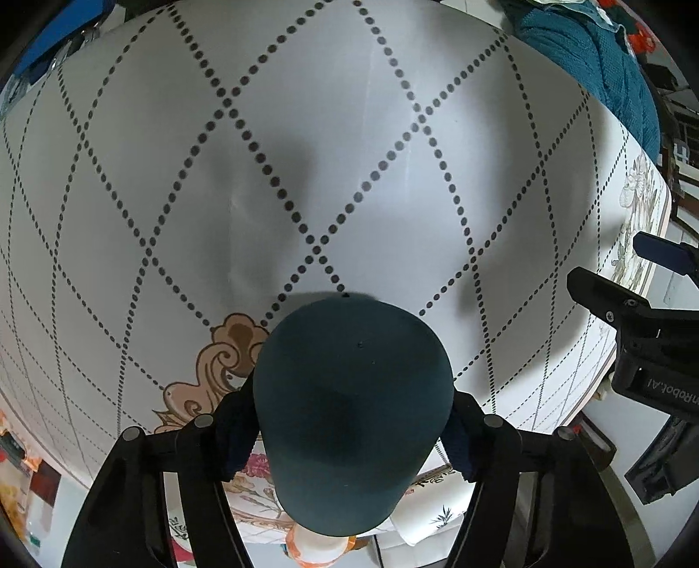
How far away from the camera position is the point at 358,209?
0.109 metres

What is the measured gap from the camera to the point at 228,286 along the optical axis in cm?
11.1

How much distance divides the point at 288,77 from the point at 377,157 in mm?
50

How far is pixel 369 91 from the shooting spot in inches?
3.36

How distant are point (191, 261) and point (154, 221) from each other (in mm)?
25

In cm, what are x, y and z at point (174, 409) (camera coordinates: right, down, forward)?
(-12.2, 8.1, 14.8)

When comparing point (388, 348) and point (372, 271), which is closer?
point (388, 348)

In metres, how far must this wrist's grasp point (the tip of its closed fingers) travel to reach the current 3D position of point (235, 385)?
0.070

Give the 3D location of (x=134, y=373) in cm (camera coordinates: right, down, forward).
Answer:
(-13.8, 5.1, 12.8)

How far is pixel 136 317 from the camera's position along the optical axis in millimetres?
109

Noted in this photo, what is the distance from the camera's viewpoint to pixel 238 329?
12.4 cm

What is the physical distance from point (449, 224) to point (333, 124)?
0.072 metres

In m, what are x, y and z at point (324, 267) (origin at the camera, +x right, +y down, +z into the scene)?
(-0.010, -0.012, 0.119)

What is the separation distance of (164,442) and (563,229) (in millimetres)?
239

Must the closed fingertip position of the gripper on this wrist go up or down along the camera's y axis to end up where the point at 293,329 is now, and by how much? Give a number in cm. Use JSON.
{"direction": "up", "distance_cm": 2.4}

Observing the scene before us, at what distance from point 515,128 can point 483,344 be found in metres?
0.139

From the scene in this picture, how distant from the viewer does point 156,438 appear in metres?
0.066

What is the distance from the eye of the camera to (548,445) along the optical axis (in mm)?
61

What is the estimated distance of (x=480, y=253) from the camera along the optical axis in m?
0.133

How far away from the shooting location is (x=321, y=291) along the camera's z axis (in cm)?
12.4

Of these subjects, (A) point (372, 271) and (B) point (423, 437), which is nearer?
(B) point (423, 437)

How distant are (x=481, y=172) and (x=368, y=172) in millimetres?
60

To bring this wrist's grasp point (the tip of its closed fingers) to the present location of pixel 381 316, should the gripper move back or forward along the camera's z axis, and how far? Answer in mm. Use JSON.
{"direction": "back", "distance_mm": 29}

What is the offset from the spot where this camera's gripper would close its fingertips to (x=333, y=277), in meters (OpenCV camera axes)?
(-0.008, -0.045, -0.007)
